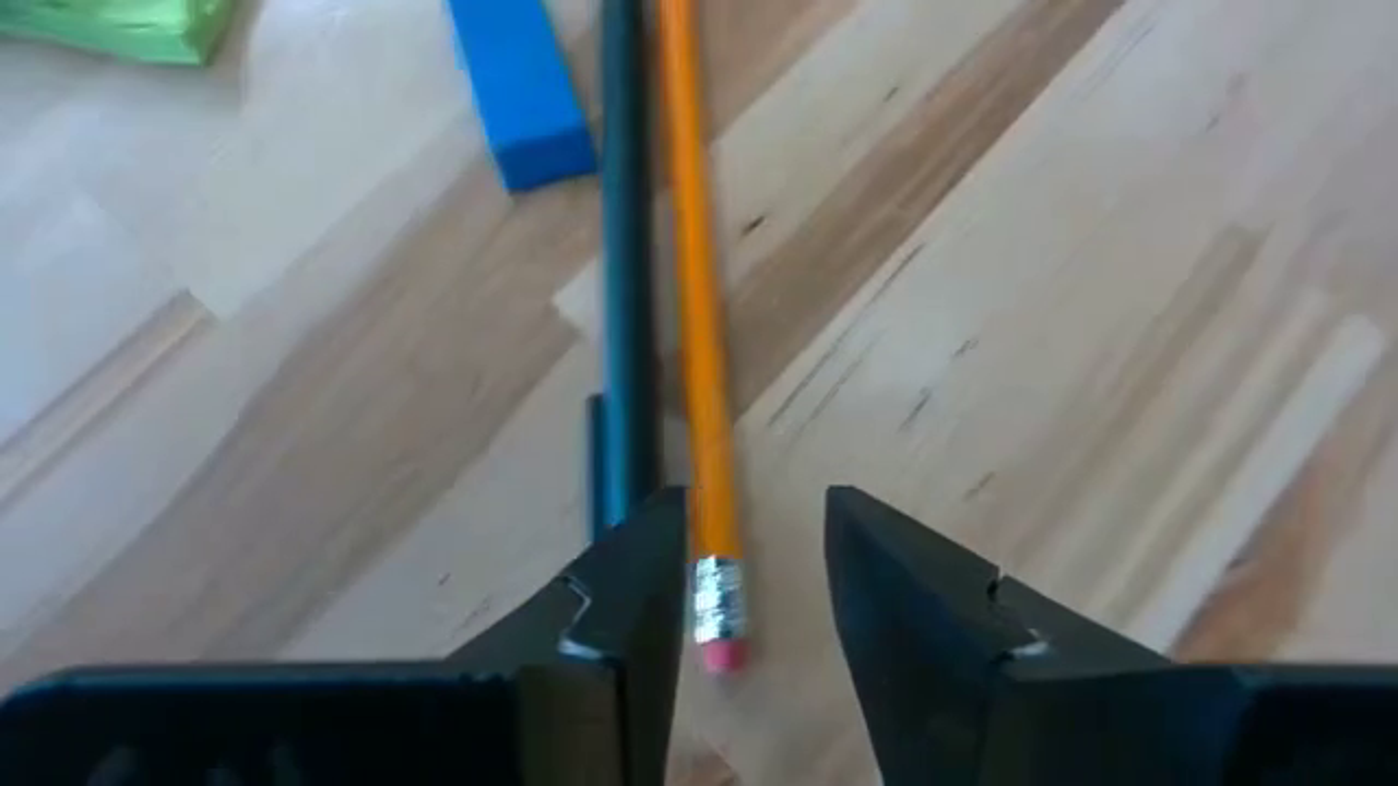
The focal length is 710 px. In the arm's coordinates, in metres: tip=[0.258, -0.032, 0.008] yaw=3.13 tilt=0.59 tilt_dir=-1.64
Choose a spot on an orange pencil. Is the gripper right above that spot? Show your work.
Orange pencil: at (721, 608)
Where the gripper would land: (751, 532)
Error right in the image ~ -0.006 m
Error up in the image ~ -0.014 m
Image right, in the arm's axes = (cos(yaw), sin(yaw)) = (cos(3.13), sin(3.13)) = (-1.000, 0.012)
Image up, in the arm's axes = (-sin(yaw), cos(yaw)) = (-0.012, -1.000)
Move = error right * image right + error up * image up = -0.006 * (-1.000, 0.012) + (-0.014) * (-0.012, -1.000) = (0.006, 0.014) m
Target = tip + move = (0.258, -0.032) + (0.006, 0.014) = (0.264, -0.018) m
Distance to move = sqrt(0.006**2 + 0.014**2) = 0.015 m
Lined up (within 0.02 m)? 0.015 < 0.02, so yes
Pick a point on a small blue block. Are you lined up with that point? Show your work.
Small blue block: at (527, 99)
Where the gripper would land: (751, 532)
Error right in the image ~ -0.046 m
Error up in the image ~ 0.085 m
Image right, in the arm's axes = (cos(yaw), sin(yaw)) = (cos(3.13), sin(3.13)) = (-1.000, 0.012)
Image up, in the arm's axes = (-sin(yaw), cos(yaw)) = (-0.012, -1.000)
Move = error right * image right + error up * image up = -0.046 * (-1.000, 0.012) + 0.085 * (-0.012, -1.000) = (0.045, -0.086) m
Target = tip + move = (0.258, -0.032) + (0.045, -0.086) = (0.303, -0.118) m
Distance to move = sqrt(0.045**2 + (-0.086)**2) = 0.097 m
Lined up (within 0.02 m)? 0.097 >= 0.02, so no
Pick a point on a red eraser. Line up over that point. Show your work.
Red eraser: at (726, 653)
Where the gripper would land: (751, 532)
Error right in the image ~ -0.006 m
Error up in the image ~ -0.022 m
Image right, in the arm's axes = (cos(yaw), sin(yaw)) = (cos(3.13), sin(3.13)) = (-1.000, 0.012)
Image up, in the arm's axes = (-sin(yaw), cos(yaw)) = (-0.012, -1.000)
Move = error right * image right + error up * image up = -0.006 * (-1.000, 0.012) + (-0.022) * (-0.012, -1.000) = (0.006, 0.022) m
Target = tip + move = (0.258, -0.032) + (0.006, 0.022) = (0.264, -0.010) m
Distance to move = sqrt(0.006**2 + 0.022**2) = 0.023 m
Lined up before the move (within 0.02 m)? 0.023 >= 0.02, so no
